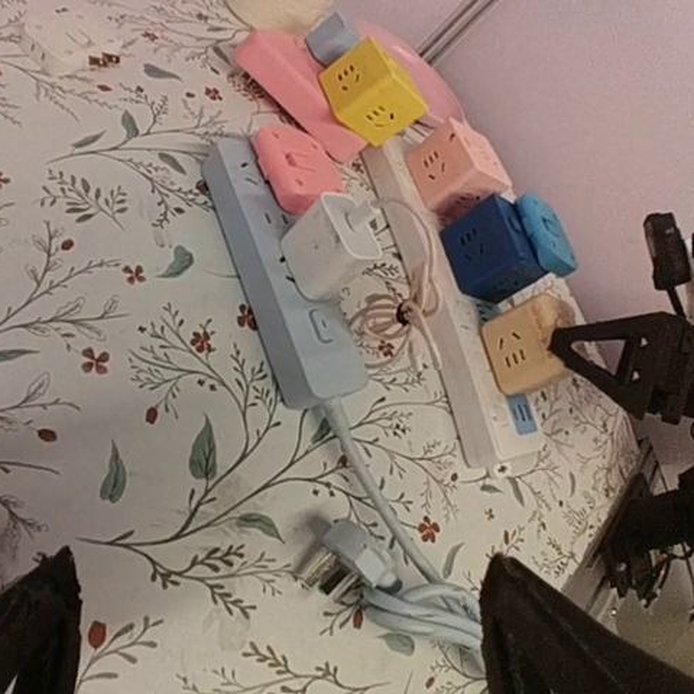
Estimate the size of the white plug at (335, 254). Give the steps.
Actual size ≈ 4.2 cm
Edges: (303, 216), (354, 277)
Size in the image = √((354 − 303)² + (277 − 216)²) = 80 px
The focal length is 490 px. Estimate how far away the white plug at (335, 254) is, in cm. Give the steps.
Depth = focal length × actual size ÷ size in the image = 490 × 4.2 ÷ 80 = 25.7 cm
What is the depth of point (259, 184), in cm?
28.8
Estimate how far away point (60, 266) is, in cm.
22.5
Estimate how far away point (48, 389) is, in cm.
19.7
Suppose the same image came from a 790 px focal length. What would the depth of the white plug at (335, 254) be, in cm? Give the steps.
Depth = focal length × actual size ÷ size in the image = 790 × 4.2 ÷ 80 = 41.5 cm
